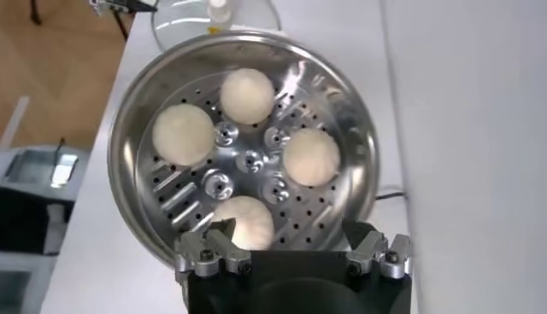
What's the distance from my viewpoint to pixel (9,133)? In m, please.
1.214

Looking at this photo, what's the depth of pixel (72,49)? In m, please.
1.402

Tell me how far it is between pixel (467,158) and pixel (137,79). In m, please.
0.463

